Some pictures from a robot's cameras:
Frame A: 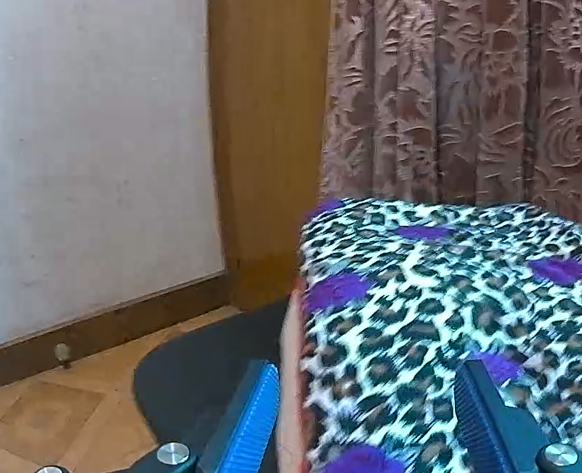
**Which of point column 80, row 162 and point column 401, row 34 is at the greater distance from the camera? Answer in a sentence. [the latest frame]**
Comparing point column 80, row 162 with point column 401, row 34, the object at greater depth is point column 80, row 162.

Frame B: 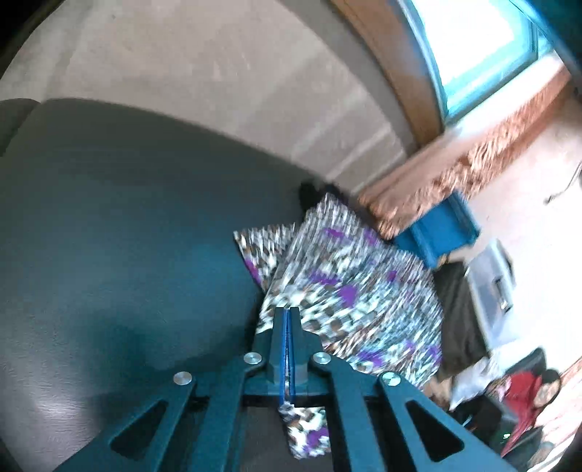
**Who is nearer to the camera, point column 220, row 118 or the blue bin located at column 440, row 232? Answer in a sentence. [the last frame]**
Of point column 220, row 118 and the blue bin located at column 440, row 232, the camera is closer to point column 220, row 118.

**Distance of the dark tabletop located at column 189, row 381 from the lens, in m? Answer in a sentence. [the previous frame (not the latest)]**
Measured from the camera, the dark tabletop located at column 189, row 381 is 0.62 meters away.

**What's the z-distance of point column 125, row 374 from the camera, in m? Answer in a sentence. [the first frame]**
The camera is separated from point column 125, row 374 by 1.52 meters.

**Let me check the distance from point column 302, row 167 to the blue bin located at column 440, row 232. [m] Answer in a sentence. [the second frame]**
The Euclidean distance from point column 302, row 167 to the blue bin located at column 440, row 232 measures 0.53 meters.

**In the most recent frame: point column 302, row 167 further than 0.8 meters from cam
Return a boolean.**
False

